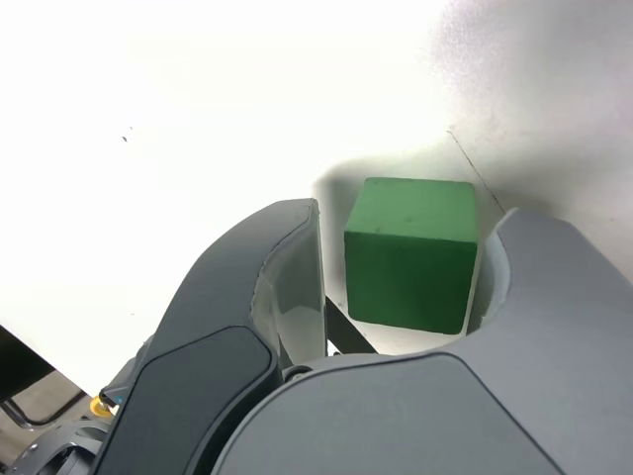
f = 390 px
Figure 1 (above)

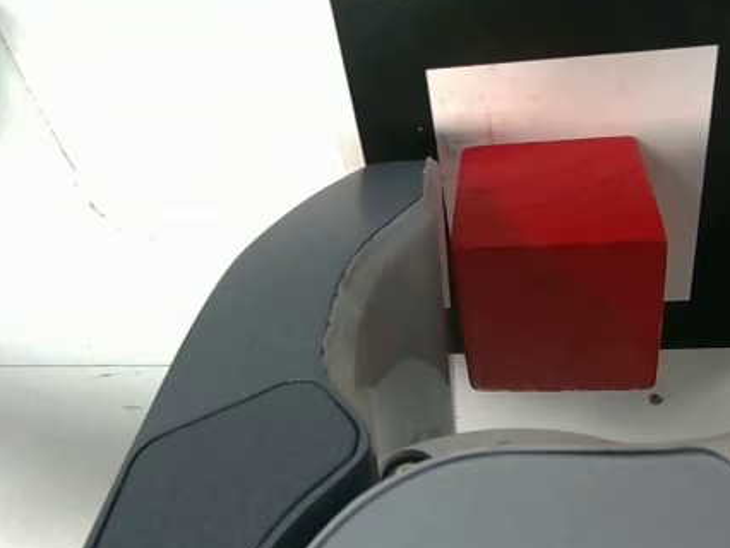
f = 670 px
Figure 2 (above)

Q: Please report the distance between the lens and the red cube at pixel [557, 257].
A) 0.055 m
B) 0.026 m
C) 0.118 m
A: C) 0.118 m
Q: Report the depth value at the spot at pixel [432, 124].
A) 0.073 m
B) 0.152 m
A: B) 0.152 m
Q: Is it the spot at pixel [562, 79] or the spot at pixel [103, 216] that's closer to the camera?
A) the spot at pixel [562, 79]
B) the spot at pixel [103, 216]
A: A) the spot at pixel [562, 79]
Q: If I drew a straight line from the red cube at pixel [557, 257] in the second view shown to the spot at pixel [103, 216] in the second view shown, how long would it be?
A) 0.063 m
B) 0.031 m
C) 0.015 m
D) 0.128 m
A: D) 0.128 m
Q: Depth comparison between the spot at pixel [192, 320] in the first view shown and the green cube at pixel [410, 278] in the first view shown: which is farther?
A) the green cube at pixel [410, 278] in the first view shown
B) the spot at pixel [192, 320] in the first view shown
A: A) the green cube at pixel [410, 278] in the first view shown
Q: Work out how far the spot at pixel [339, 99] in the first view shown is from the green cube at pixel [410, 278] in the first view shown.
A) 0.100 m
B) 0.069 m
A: B) 0.069 m
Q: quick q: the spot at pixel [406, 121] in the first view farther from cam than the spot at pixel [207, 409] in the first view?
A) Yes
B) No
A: A) Yes
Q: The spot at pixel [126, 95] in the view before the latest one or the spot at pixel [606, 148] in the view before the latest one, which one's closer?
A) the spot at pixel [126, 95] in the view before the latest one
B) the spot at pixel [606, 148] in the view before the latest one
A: B) the spot at pixel [606, 148] in the view before the latest one
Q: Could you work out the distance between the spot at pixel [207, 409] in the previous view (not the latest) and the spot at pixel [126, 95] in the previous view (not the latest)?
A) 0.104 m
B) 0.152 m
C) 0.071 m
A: B) 0.152 m
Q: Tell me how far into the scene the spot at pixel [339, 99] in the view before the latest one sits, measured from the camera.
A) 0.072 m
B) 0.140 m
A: B) 0.140 m
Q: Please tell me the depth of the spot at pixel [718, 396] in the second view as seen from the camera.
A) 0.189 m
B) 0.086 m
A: A) 0.189 m
